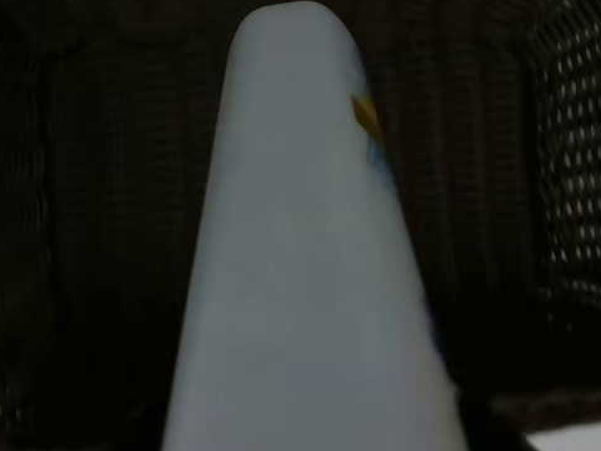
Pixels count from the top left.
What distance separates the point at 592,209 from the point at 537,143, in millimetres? 43
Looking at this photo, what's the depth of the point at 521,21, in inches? 14.3
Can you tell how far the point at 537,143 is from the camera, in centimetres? 37.5
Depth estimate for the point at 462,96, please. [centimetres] 37.8
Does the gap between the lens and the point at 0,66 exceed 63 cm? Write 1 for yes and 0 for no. 0
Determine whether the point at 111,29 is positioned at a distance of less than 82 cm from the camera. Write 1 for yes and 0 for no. 1
